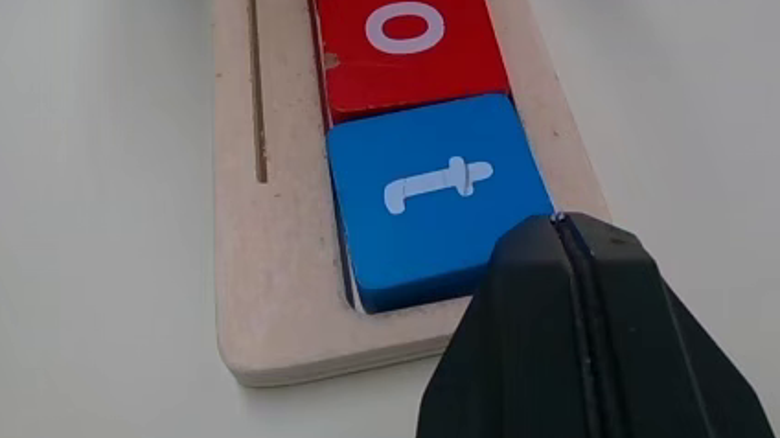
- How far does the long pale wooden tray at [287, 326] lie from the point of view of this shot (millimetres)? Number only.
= 108
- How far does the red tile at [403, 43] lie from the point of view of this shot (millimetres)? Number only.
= 131
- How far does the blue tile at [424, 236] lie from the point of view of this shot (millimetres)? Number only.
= 109
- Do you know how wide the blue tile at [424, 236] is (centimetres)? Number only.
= 3.1
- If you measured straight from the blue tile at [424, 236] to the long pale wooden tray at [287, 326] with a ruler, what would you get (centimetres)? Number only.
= 2.4
